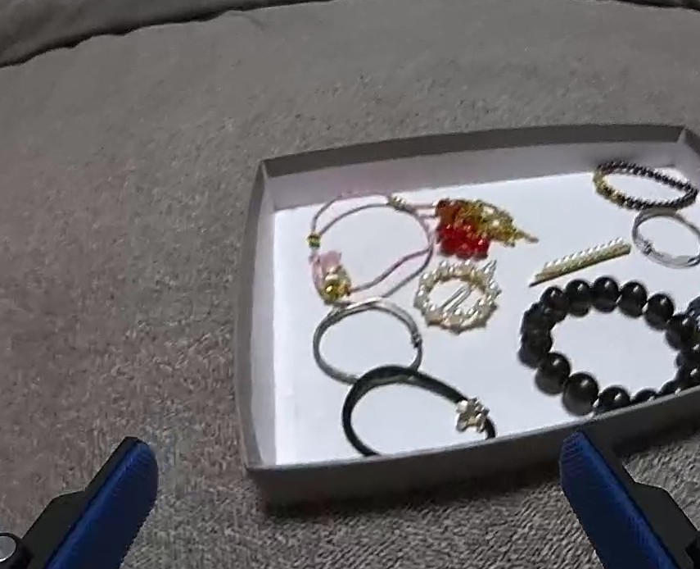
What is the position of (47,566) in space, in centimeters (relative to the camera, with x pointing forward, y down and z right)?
(6.3, 4.6, -5.0)

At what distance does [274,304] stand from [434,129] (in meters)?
0.193

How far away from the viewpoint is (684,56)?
467 mm

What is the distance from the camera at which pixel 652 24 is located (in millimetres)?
551

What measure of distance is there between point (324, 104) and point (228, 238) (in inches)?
6.73

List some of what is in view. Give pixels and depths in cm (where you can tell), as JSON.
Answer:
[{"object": "pearl brooch", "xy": [459, 294], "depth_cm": 23.9}, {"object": "black bead bracelet", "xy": [611, 343]}, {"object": "shallow grey tray", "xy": [524, 457], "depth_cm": 15.5}, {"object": "grey bed cover", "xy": [33, 266], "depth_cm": 29.6}]

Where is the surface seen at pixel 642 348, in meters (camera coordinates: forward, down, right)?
(0.204, 0.029, 0.135)

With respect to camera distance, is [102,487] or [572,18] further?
[572,18]

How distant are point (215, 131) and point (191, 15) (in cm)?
39.6

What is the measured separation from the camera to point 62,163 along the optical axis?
1.279ft

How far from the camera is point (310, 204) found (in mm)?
298

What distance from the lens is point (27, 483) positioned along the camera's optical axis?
18.1 cm

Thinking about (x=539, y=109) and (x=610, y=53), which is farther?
(x=610, y=53)

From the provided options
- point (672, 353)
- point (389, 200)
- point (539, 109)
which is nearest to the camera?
point (672, 353)

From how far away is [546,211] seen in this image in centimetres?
27.8

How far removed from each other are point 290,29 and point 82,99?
261mm

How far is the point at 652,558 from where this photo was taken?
6.4 centimetres

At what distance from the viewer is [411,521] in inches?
6.41
